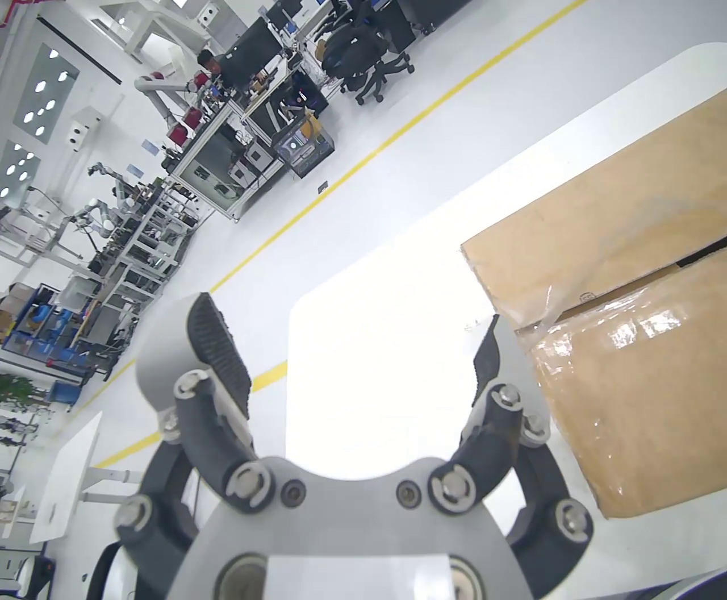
what depth is the spot at pixel (482, 437) at
Answer in a sentence. The estimated depth of the spot at pixel (482, 437) from the camera is 8cm.
Not the pixel distance, the real one: how far is the spot at pixel (523, 336) from the spot at pixel (530, 25)? Answer in a sentence. The segment joining the spot at pixel (523, 336) and the spot at pixel (530, 25) has a length of 274cm.
Based on this photo, what's the distance between the spot at pixel (363, 398) and the spot at pixel (198, 15)? Answer in a sentence. The distance from the spot at pixel (363, 398) to the spot at pixel (198, 15) is 767cm.
What's the depth of the spot at pixel (355, 51) in this frame? Answer in a sentence. From the lens, the spot at pixel (355, 51) is about 244cm away.
How far off is the spot at pixel (530, 25) from whoever took this picture? Answer in a sentence. In camera coordinates, the spot at pixel (530, 25) has a depth of 172cm.
Find the depth of the spot at pixel (523, 336). Answer in a sentence. The scene depth at the spot at pixel (523, 336) is 21cm.
From where the camera sits, does the spot at pixel (293, 161) lie nearer than the spot at pixel (363, 398)? (Y/N) N
